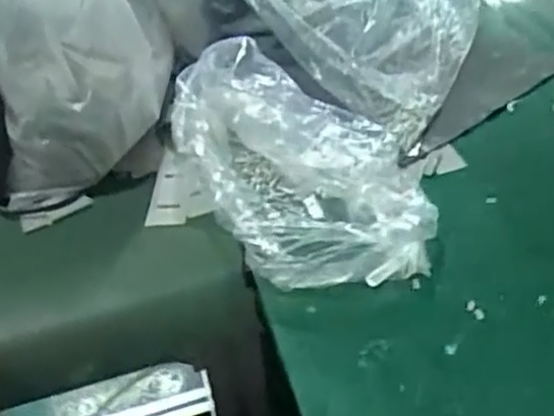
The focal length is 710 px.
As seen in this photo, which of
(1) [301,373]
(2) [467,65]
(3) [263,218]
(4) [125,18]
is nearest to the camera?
(1) [301,373]

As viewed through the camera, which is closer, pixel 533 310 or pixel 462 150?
pixel 533 310

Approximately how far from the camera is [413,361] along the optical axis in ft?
1.214

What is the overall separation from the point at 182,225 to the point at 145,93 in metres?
0.099

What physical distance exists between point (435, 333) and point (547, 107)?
230 millimetres

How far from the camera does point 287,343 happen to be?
15.18 inches

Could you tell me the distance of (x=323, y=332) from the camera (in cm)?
38.9

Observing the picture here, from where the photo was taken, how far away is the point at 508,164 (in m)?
0.482

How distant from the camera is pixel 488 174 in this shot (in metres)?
0.473

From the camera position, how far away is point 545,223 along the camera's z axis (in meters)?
0.436

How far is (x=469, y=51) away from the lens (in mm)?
570

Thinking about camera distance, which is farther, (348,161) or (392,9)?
(392,9)

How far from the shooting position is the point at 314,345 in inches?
15.10

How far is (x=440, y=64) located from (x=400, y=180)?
15.7cm

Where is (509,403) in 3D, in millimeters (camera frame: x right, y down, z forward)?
(114, 96, 352)

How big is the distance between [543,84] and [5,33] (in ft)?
1.243

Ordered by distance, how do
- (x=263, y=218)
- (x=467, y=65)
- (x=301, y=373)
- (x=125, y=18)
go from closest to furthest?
1. (x=301, y=373)
2. (x=263, y=218)
3. (x=125, y=18)
4. (x=467, y=65)

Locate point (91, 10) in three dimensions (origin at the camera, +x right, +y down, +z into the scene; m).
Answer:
(-0.121, -0.129, 0.465)

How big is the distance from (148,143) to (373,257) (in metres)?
0.186

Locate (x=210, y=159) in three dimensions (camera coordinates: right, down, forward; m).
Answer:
(-0.042, -0.031, 0.455)

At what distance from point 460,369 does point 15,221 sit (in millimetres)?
287

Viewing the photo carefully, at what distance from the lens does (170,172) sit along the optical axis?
1.565 feet

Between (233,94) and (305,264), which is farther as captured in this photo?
(233,94)
